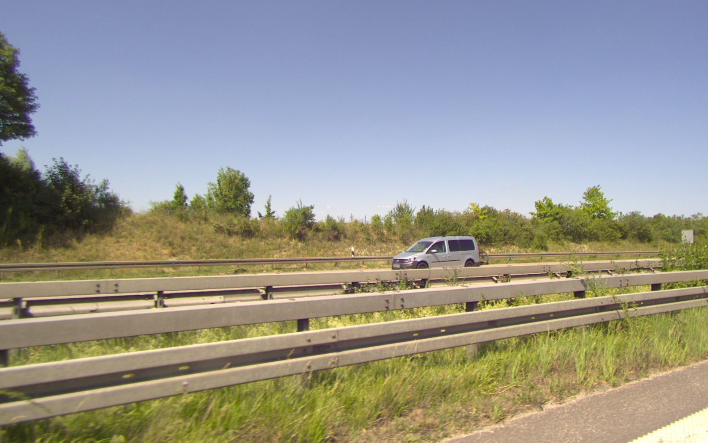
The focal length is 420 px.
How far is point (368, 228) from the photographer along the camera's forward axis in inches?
1495

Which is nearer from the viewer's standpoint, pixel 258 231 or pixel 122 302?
pixel 122 302

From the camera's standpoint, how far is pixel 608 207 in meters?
56.3

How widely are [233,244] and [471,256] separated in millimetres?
16578

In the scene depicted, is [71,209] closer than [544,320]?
No

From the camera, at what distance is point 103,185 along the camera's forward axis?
91.4 ft

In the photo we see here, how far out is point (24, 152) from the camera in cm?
3923

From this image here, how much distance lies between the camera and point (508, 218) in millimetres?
47701

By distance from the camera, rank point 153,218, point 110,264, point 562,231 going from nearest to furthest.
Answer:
point 110,264
point 153,218
point 562,231

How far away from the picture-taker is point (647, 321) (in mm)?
5461

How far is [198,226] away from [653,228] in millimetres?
63227

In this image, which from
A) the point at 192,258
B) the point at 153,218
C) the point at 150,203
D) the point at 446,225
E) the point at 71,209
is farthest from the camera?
the point at 446,225

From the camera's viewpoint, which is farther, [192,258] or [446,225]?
[446,225]

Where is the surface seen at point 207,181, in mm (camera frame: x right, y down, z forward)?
(-16123, -4194, 46686)

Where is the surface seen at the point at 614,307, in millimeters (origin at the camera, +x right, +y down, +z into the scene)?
(3388, 1076, 5383)

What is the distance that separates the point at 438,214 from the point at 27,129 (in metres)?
32.3

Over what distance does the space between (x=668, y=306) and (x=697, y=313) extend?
393 millimetres

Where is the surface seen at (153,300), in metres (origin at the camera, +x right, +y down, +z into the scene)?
(-2.40, 0.91, 5.06)

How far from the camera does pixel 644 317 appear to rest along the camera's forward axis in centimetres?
562

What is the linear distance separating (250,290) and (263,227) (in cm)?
2660

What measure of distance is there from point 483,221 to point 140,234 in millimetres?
30926

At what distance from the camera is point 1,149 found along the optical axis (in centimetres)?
2179

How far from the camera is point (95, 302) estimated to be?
493 centimetres
